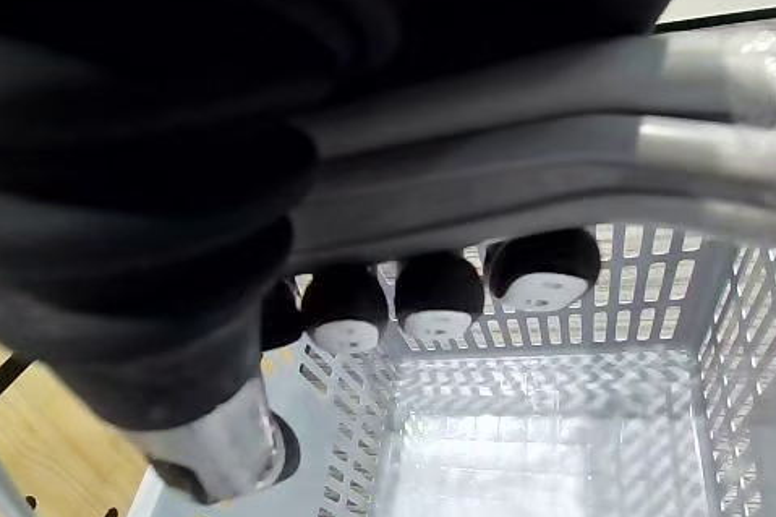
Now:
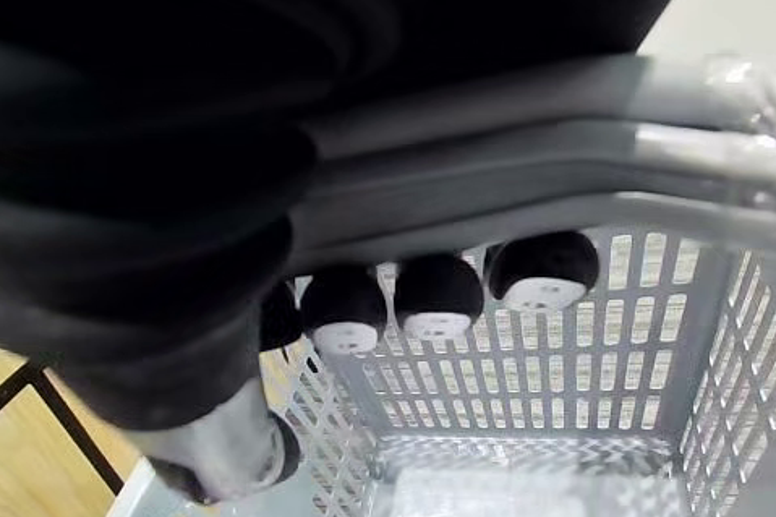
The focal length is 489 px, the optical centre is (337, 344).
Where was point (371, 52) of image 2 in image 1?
on the gripper
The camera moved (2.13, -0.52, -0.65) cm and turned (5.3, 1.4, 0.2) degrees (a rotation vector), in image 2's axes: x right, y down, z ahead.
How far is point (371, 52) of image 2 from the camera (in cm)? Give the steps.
In image 1: it moves with the camera, so can't triangulate
Depth by eye ≈ 5.9 cm
